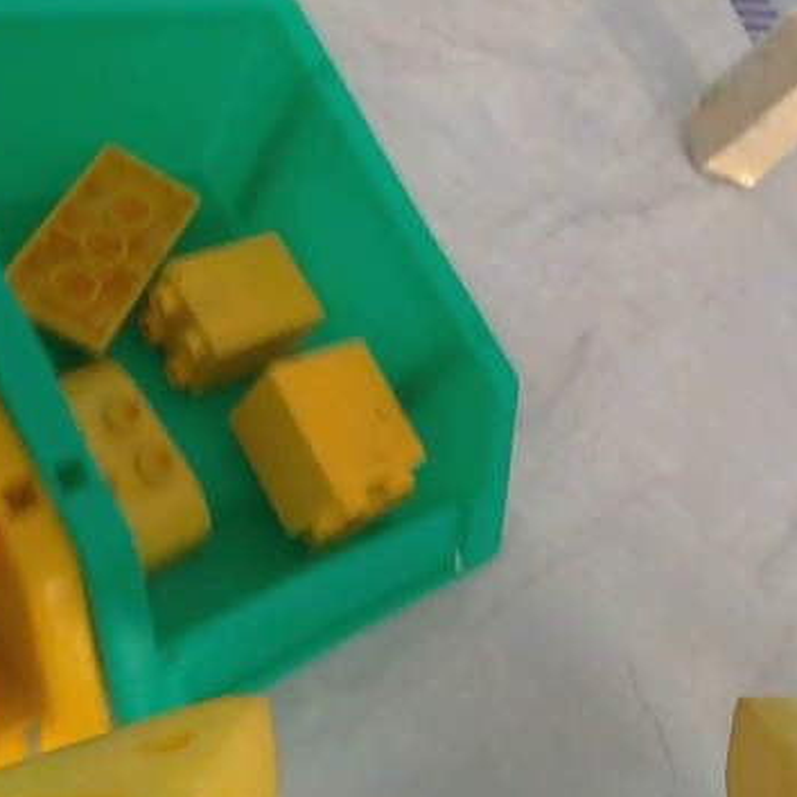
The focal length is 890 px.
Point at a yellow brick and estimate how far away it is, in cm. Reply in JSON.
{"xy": [231, 308], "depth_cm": 25.9}
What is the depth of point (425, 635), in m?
0.28
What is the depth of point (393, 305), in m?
0.26
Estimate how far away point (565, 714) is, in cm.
29.9
